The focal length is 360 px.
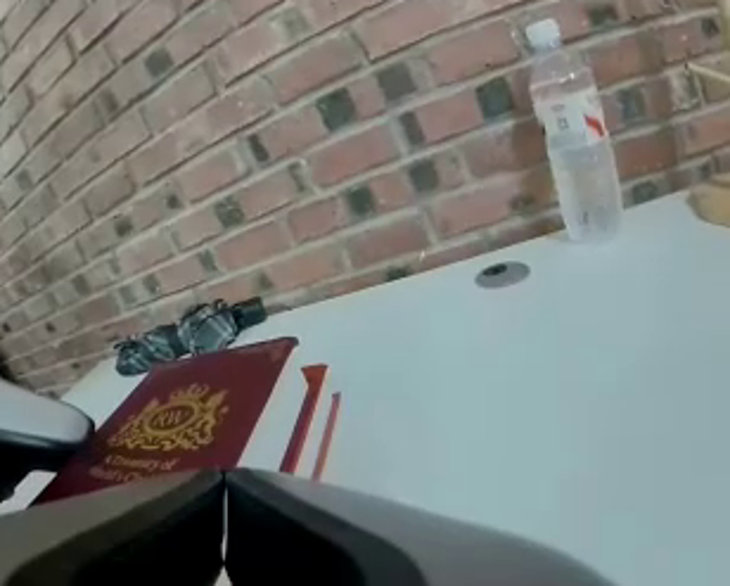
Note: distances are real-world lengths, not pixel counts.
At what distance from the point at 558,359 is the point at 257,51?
0.453 meters

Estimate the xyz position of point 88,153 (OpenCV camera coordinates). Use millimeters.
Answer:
(-419, -234, 429)

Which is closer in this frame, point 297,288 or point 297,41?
point 297,41

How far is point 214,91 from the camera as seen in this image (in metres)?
0.405

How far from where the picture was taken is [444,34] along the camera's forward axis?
38.5 centimetres

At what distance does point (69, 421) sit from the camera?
153mm

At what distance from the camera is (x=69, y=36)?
1.136ft

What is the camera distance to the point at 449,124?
0.430 meters

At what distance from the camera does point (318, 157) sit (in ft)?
1.467

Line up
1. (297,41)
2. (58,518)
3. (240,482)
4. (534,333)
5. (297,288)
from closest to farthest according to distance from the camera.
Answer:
(58,518) < (240,482) < (534,333) < (297,41) < (297,288)

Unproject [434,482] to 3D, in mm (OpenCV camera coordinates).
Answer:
(49, 117, 223)

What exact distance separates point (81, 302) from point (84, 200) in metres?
0.223

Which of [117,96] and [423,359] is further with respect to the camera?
[117,96]

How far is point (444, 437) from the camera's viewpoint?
0.831 ft

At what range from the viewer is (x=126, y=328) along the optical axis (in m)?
0.573

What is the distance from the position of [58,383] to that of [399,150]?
3.036ft

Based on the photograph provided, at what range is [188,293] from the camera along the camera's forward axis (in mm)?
534

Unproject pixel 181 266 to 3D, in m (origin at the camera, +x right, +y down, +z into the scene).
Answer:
(-0.286, -0.043, 0.515)

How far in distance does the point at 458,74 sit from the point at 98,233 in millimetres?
591

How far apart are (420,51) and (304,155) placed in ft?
0.618

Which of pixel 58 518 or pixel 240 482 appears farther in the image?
pixel 240 482

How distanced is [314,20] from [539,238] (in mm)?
376

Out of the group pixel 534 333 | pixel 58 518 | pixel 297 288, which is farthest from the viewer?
pixel 297 288
